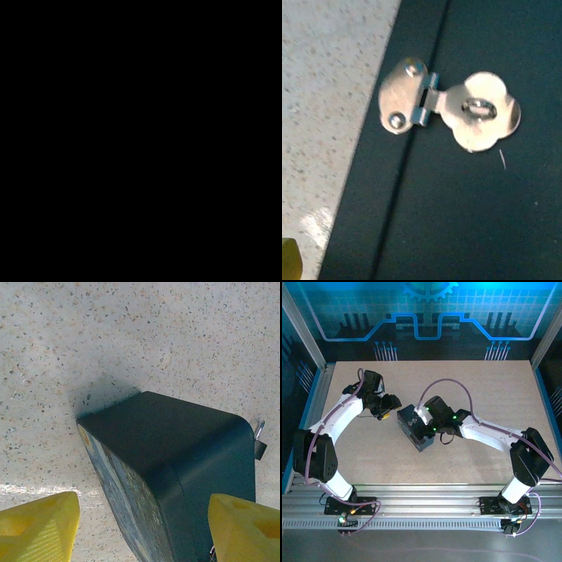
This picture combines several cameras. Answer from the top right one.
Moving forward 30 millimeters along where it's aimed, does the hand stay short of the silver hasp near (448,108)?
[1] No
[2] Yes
1

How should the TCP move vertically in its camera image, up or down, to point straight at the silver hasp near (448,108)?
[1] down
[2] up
2

